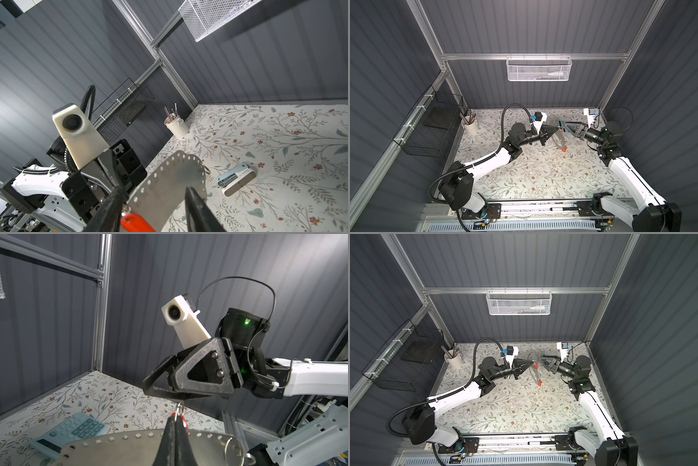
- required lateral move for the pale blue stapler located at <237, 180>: right
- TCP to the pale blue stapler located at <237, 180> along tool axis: 20 centimeters
